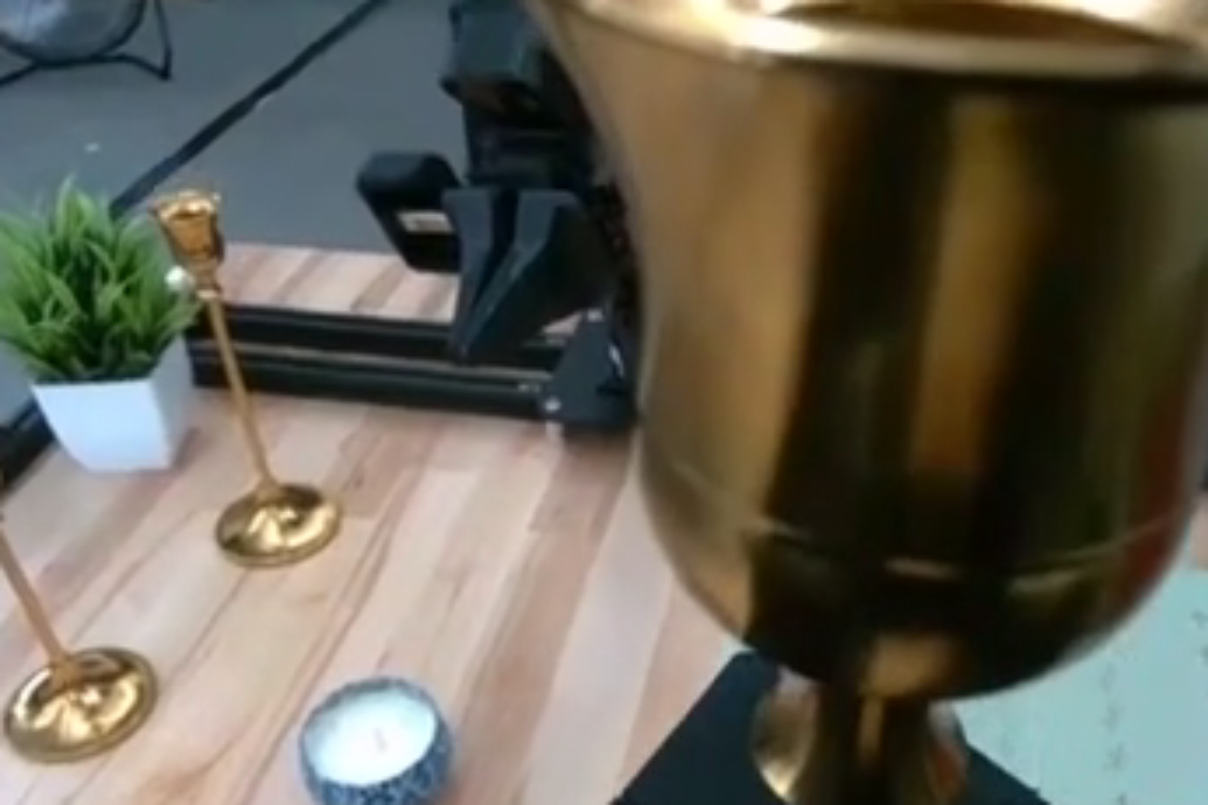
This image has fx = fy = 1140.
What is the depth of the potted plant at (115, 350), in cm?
63.1
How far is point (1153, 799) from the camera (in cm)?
34.8
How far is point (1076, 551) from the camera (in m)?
0.061
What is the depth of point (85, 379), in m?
0.651
